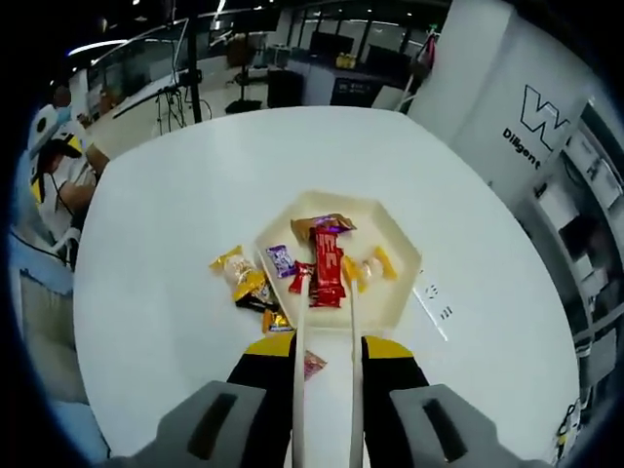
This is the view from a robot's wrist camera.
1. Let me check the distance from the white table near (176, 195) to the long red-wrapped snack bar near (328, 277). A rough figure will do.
around 0.30 meters
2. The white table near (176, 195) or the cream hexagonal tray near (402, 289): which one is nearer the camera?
the cream hexagonal tray
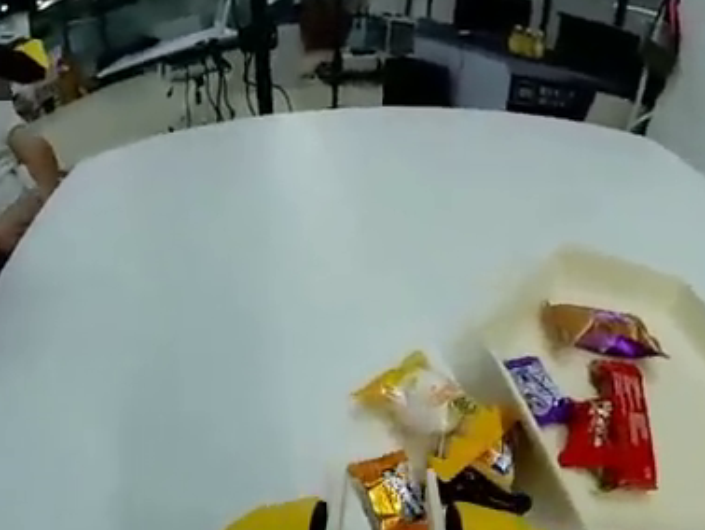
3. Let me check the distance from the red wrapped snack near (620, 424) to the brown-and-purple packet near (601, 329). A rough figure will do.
around 0.06 meters
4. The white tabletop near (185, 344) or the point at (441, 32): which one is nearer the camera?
the white tabletop near (185, 344)
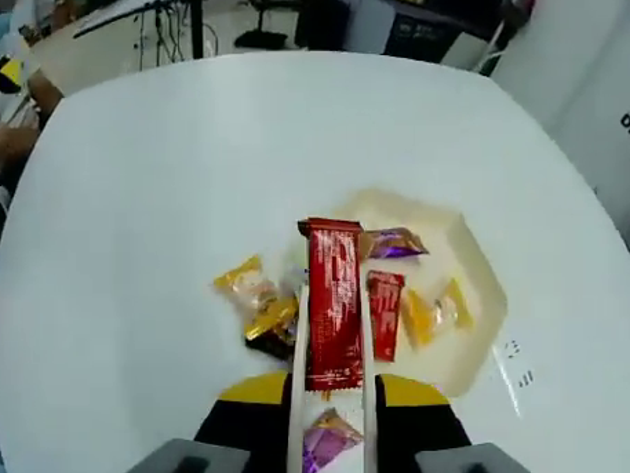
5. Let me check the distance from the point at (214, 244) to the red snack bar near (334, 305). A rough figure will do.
around 0.17 meters
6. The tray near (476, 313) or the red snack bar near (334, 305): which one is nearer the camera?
the red snack bar
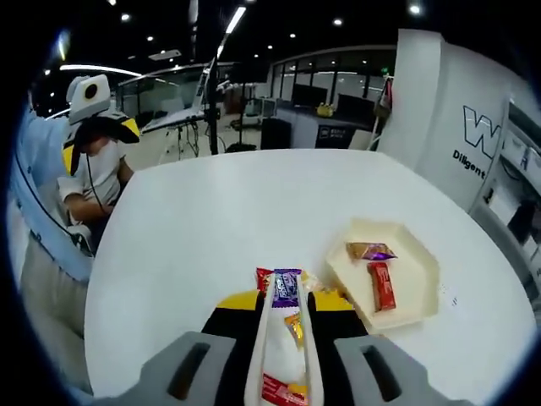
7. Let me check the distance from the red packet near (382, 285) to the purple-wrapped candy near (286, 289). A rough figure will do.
around 0.16 meters
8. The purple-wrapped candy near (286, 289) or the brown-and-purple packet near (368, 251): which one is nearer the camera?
the purple-wrapped candy
